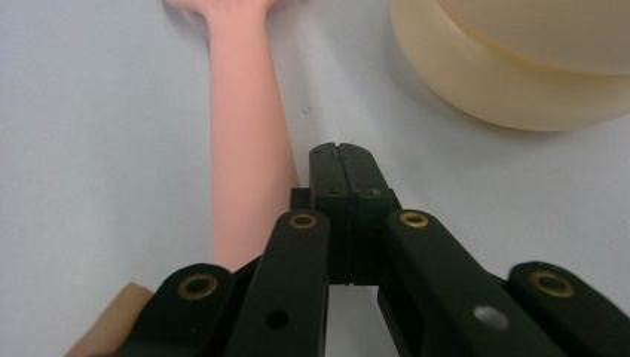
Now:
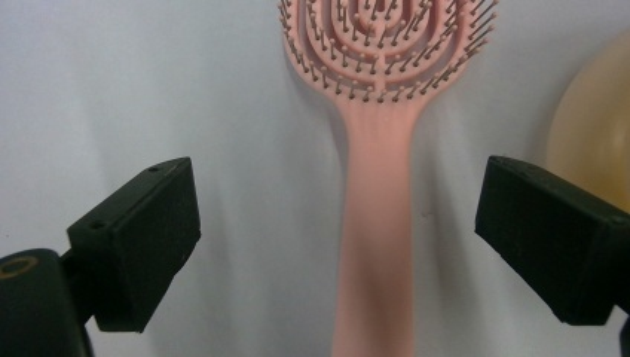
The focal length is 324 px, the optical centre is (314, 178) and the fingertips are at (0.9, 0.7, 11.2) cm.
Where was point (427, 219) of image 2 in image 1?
[307, 115]
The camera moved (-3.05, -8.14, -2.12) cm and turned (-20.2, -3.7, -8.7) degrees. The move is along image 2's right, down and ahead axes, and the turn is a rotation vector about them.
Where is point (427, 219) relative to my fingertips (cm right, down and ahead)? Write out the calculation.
In image 1: (307, 115)
Lens distortion: small
Without the rotation = (307, 115) rotated by (20.2, 3.7, 8.7) degrees = (349, -17)
Disparity in y = -17 - 219 = -236 px
Pixels from centre = -17 - 178 = -195 px
Depth = (focal length · move down - pixels from centre · move ahead) / disparity = (324 · (-8.14) - (-195) · (-2.12)) / (-236) = (-2637.36 - 413.4) / (-236) = -3050.76 / (-236) = 12.9 cm
Right of the camera = (x - centre x) · depth / focal length = (427 - 314) · 12.9 / 324 = 4.5 cm
Down from the camera = (y - centre y) · depth / focal length = (219 - 178) · 12.9 / 324 = 1.6 cm
Offset = (right, down, depth) - fingertips = (4.5, 1.6, 12.9) - (0.9, 0.7, 11.2) = (3.6, 0.9, 1.7) cm
Between the fingers? maybe
